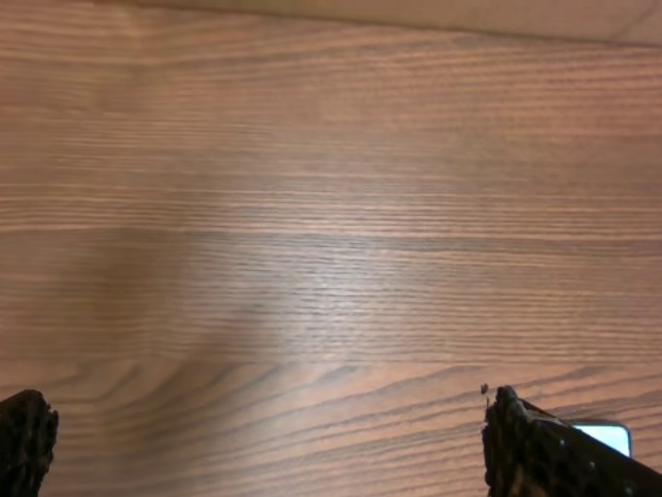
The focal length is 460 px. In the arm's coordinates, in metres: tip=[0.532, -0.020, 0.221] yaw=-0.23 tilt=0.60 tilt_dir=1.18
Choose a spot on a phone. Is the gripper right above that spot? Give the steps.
Phone: at (610, 432)
Going straight down, the gripper lands at: (238, 346)
Offset right in the image ≈ 0.266 m
Offset up in the image ≈ -0.061 m
Image right, in the arm's axes = (cos(yaw), sin(yaw)) = (cos(-0.23), sin(-0.23)) = (0.974, -0.228)
Image up, in the arm's axes = (-sin(yaw), cos(yaw)) = (0.228, 0.974)
Move = offset right × image right + offset up × image up = 0.266 × (0.974, -0.228) + (-0.061) × (0.228, 0.974) = (0.245, -0.120) m
Goal = tip + move = (0.532, -0.020) + (0.245, -0.120) = (0.777, -0.140) m
Distance to move = √(0.245² + (-0.120)²) = 0.273 m
Lined up (within 0.02 m)? 0.273 ≥ 0.02, so no
